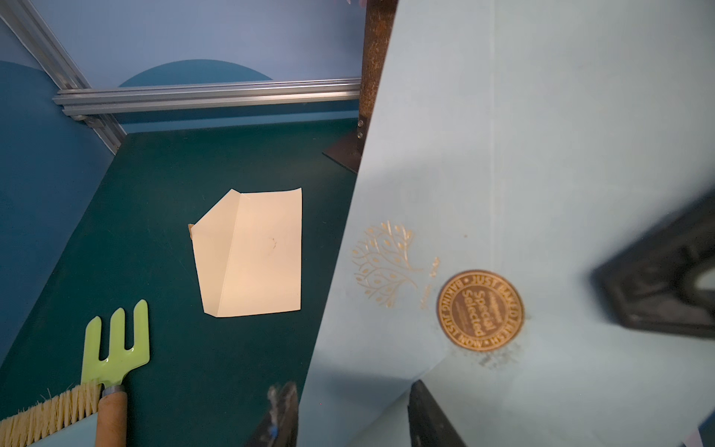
Input: how much to nudge the hand left or right for the envelope at pixel (247, 233)
Use cm. Tell me briefly.
Output: Around 16.7 centimeters left.
Input: how far left-right is the green garden fork relative to the hand
Use cm. Tell me briefly.
Output: Probably 28.4 centimeters left.
Input: What distance along the pointing axis separates the jaws from the green garden fork? Use cm. Tell me briefly.
Output: Roughly 13.4 centimeters ahead of the tips.
Input: Tool tip moves 12 centimeters along its heading. Still short of the envelope at pixel (247, 233) afterwards?
Output: yes
